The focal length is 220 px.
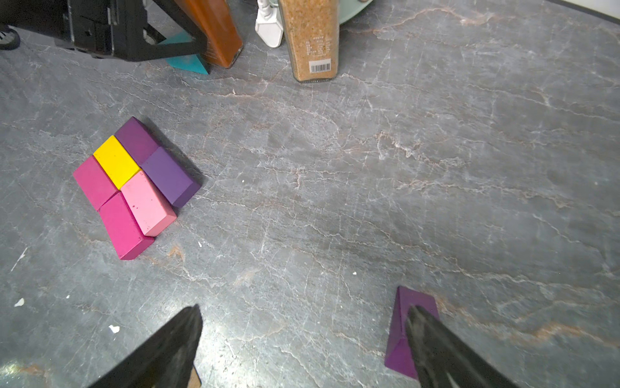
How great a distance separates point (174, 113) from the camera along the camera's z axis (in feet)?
0.860

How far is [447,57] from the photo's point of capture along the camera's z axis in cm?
23.4

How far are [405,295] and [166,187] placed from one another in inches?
9.48

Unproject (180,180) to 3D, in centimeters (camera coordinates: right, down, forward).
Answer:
(-12.5, -1.2, 22.0)

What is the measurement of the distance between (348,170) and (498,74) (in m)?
0.180

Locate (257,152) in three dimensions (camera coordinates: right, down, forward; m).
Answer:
(-0.049, -0.041, 0.234)

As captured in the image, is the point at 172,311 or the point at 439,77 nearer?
the point at 172,311

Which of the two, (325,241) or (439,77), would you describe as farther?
(439,77)

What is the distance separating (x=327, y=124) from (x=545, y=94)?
0.211 meters

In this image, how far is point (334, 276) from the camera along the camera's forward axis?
191 mm

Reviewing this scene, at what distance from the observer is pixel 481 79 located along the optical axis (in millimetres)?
222

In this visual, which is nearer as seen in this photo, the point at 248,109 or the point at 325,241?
the point at 325,241

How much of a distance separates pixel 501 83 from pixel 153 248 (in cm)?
38.5

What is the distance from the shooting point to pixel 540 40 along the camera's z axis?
225 millimetres

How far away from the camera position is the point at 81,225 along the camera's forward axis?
23.9 centimetres

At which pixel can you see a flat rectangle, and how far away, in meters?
(133, 182), 0.228 meters

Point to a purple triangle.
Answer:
(403, 302)

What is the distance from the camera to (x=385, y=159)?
0.213 metres

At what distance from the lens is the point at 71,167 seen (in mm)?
262
